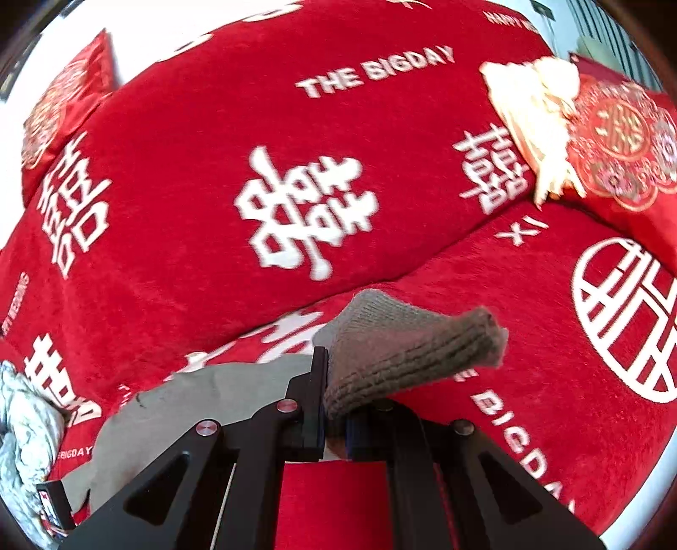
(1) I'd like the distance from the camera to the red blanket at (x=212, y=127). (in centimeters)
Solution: About 30.7 cm.
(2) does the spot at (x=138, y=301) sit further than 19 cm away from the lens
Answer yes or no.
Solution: yes
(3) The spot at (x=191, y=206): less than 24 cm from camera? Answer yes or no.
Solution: no
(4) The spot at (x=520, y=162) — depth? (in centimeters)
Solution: About 35.2 cm.
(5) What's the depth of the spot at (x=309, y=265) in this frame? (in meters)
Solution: It's roughly 0.369 m from the lens.
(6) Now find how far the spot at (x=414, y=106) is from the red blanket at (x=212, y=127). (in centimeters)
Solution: Close to 31.9 cm.
